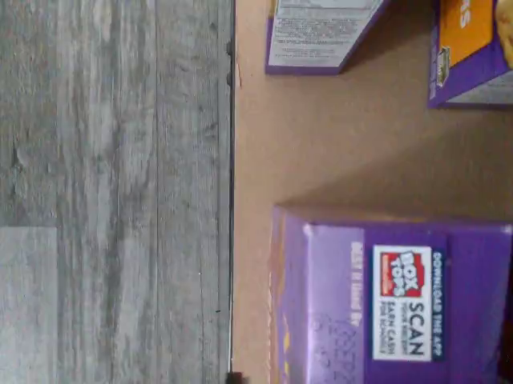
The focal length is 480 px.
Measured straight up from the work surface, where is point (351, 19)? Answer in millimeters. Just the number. 99
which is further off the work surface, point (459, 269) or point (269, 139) point (459, 269)
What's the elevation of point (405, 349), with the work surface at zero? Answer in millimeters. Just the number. 204
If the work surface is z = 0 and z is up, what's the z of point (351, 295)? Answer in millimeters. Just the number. 203
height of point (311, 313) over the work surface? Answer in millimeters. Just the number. 201
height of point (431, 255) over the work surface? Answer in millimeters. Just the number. 203
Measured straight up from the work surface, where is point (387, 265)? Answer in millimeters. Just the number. 203
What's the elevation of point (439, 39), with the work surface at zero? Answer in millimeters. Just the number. 18
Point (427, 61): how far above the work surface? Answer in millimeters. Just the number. 0
